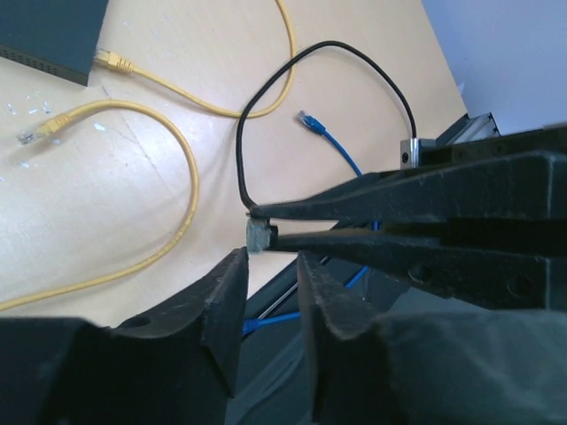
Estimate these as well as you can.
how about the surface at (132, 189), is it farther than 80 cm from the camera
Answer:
no
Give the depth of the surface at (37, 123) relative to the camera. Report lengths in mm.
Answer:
298 mm
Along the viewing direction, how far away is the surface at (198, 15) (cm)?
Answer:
39.3 cm
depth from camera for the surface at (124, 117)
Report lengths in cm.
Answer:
33.8 cm
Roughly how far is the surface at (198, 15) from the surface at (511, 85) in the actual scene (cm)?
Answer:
58.9 cm
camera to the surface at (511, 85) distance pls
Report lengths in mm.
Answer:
652 mm
